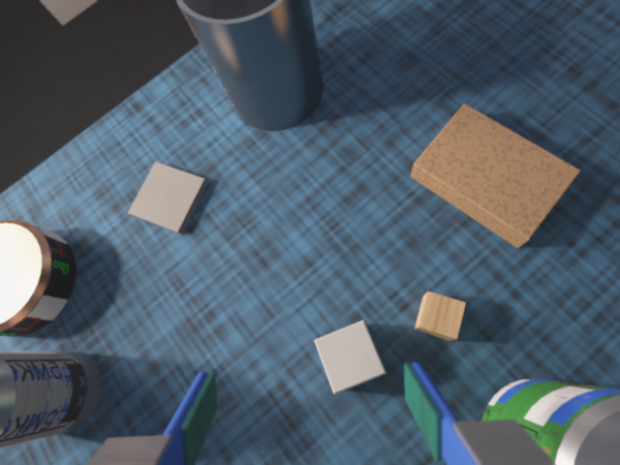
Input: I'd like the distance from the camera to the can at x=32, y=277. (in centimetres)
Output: 28.3 centimeters
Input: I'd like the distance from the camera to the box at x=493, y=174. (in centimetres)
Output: 27.2 centimeters
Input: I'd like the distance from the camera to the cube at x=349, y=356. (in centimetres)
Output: 24.0 centimeters
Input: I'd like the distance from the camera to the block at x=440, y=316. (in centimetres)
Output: 24.9 centimeters
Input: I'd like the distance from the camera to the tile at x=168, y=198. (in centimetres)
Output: 31.8 centimeters
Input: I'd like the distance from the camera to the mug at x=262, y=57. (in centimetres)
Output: 25.1 centimeters
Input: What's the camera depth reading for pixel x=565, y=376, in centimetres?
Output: 25.1 centimeters
